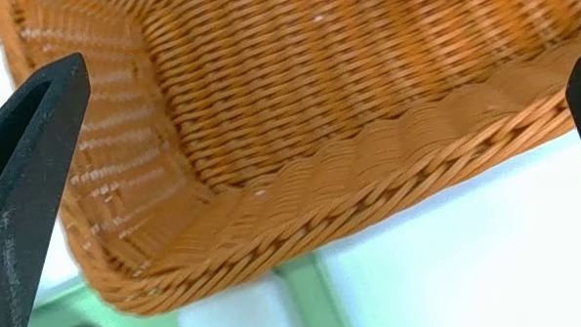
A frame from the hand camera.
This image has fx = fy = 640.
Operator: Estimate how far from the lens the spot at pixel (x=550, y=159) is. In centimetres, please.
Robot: 31.9 cm
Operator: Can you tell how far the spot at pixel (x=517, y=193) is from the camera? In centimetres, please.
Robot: 32.3 cm
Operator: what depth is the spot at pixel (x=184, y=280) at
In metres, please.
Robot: 0.274 m
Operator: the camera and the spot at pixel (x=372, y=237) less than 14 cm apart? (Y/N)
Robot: N
